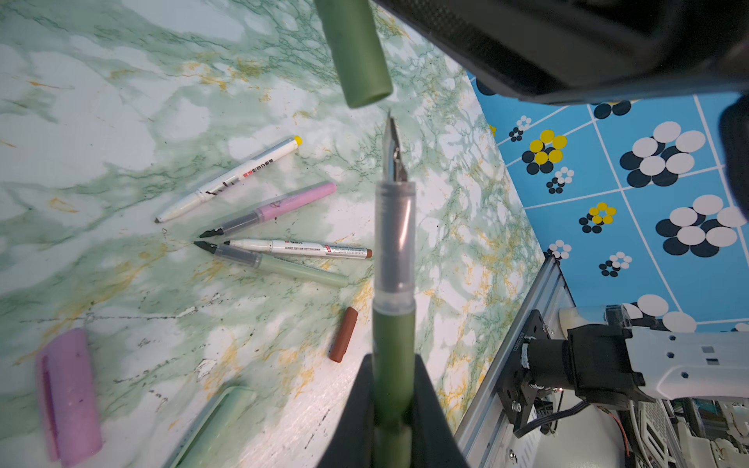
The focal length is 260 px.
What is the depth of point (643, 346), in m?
0.307
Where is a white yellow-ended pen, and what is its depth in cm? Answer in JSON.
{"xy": [231, 179], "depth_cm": 20.3}
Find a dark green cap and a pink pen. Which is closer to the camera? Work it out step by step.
Dark green cap: at (356, 52), depth ≈ 6.2 cm
Pink pen: at (279, 206), depth ≈ 21.9 cm
Depths: 6.2 < 21.9
Closer: dark green cap
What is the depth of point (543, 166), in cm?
60.3
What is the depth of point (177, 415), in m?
0.154
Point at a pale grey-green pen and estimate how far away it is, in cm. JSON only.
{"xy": [292, 267], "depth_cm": 21.4}
